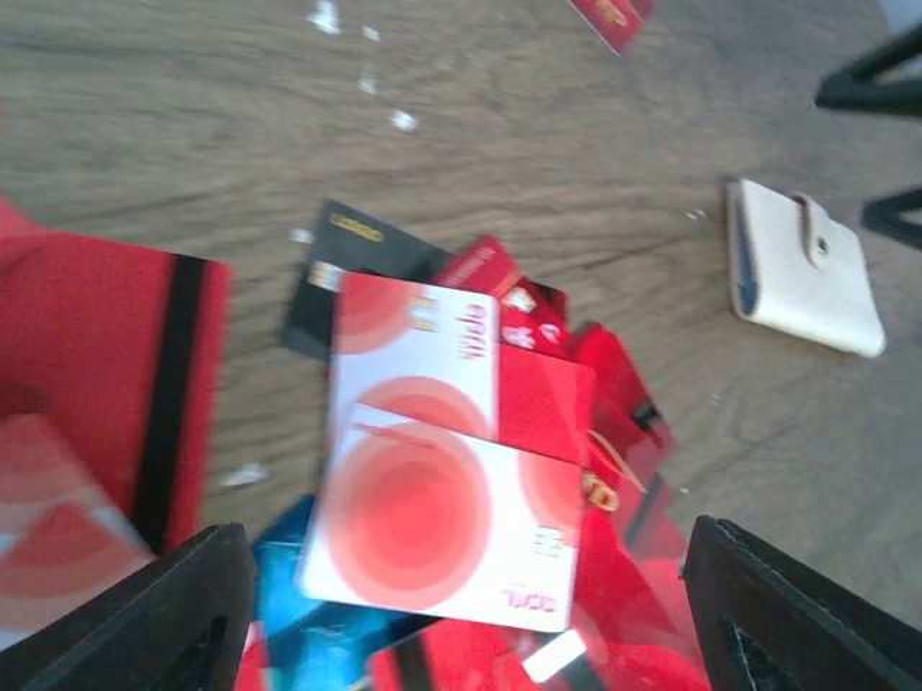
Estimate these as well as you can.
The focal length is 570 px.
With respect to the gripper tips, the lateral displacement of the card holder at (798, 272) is 167 millimeters to the right.
